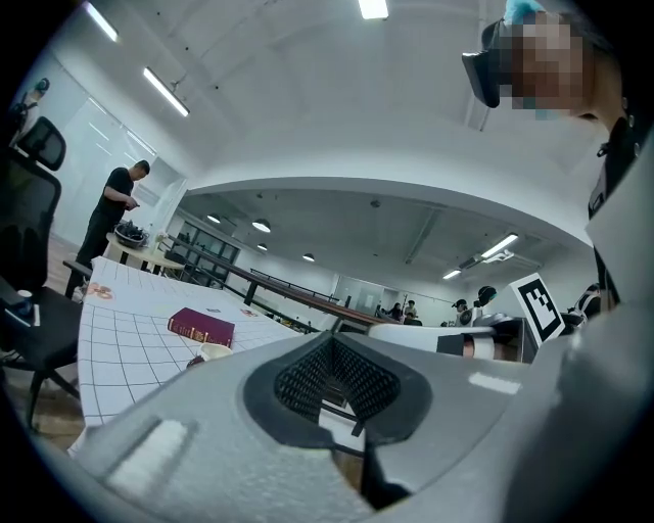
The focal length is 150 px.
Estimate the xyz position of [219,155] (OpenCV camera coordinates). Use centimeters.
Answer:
(-261.7, -244.6, 280.9)

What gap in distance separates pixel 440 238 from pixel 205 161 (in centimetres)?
662.2

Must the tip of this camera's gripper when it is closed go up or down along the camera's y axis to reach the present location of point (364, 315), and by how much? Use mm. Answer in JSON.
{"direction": "down", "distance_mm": 346}

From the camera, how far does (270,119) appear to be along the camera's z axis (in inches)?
86.89

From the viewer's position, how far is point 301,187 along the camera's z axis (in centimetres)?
175.4

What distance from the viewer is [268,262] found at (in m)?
6.833

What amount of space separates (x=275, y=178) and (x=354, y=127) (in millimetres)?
1261

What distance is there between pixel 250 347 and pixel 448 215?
167.36 inches

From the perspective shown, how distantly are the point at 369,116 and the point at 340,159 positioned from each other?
100.0cm

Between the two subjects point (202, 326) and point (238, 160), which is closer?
point (202, 326)

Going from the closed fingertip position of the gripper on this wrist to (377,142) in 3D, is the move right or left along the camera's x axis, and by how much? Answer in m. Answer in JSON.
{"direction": "right", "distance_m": 0.549}

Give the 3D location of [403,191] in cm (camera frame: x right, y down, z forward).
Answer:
(69.6, -62.7, 130.2)

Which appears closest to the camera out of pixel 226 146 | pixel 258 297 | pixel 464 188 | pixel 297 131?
pixel 464 188

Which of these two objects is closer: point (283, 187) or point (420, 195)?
point (420, 195)

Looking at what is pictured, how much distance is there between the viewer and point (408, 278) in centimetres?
580.6

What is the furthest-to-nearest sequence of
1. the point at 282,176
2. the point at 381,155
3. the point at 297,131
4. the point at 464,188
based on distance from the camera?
1. the point at 297,131
2. the point at 282,176
3. the point at 381,155
4. the point at 464,188

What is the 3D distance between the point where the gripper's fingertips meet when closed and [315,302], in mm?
1062

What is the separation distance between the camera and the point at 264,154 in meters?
2.071

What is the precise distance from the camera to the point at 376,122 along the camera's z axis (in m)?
1.605

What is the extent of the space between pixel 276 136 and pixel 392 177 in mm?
2205

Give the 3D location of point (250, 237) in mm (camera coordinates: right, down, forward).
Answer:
(-3457, -914, 6360)

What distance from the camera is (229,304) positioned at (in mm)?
915

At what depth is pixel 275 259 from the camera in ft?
22.476

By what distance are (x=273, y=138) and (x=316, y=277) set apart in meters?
5.154

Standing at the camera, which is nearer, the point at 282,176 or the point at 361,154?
the point at 361,154

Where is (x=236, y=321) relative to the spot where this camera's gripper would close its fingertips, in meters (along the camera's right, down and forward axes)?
(-0.498, 0.283, 0.602)

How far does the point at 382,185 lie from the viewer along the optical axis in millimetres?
1335
